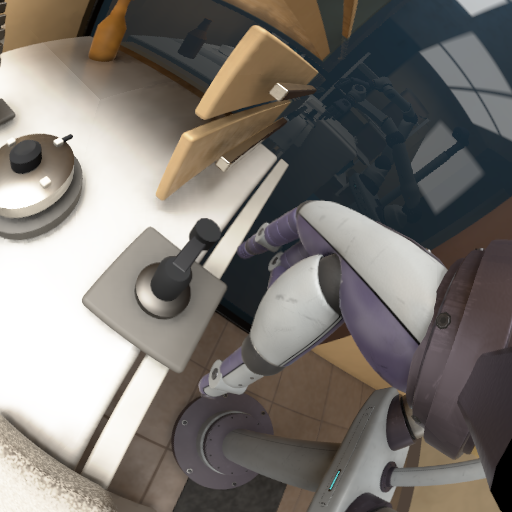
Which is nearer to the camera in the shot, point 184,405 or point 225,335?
point 184,405

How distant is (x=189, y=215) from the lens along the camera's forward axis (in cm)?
28.1

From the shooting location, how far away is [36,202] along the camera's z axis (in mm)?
133

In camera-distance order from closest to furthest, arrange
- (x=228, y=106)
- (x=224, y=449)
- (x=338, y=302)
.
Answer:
1. (x=338, y=302)
2. (x=228, y=106)
3. (x=224, y=449)

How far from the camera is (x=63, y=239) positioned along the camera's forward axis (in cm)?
17.1

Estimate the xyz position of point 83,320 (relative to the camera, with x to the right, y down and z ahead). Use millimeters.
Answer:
(-149, 56, 155)

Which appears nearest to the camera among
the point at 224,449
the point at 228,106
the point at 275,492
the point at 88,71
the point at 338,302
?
the point at 338,302

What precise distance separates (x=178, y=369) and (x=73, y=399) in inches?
3.89

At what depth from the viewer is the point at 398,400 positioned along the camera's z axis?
1.412ft

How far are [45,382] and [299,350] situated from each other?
7.74 inches

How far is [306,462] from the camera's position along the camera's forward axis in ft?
1.431

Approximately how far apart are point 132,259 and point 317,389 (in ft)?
5.077

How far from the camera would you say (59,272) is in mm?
157

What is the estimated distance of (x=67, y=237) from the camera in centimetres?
17.4

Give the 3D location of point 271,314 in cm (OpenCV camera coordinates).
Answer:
(0.6, 2.3, 8.9)

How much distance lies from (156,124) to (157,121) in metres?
0.011

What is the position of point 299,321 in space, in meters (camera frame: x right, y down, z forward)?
(0.016, 0.024, 0.082)

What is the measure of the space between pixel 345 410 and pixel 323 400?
281 mm

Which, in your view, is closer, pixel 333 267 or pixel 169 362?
pixel 333 267

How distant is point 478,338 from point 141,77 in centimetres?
63.3

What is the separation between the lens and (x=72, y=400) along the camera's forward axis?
0.383ft

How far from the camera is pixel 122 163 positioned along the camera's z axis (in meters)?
0.253
